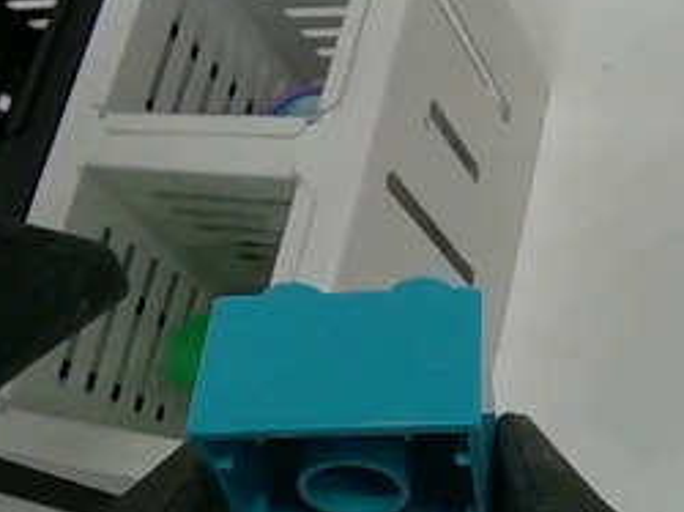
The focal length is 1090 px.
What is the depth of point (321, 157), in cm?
28.9
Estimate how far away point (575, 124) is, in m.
0.415
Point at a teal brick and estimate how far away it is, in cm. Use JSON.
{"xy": [346, 425], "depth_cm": 11.9}
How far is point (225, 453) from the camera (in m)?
0.125
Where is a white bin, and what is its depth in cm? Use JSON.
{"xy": [354, 116], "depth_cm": 29.0}
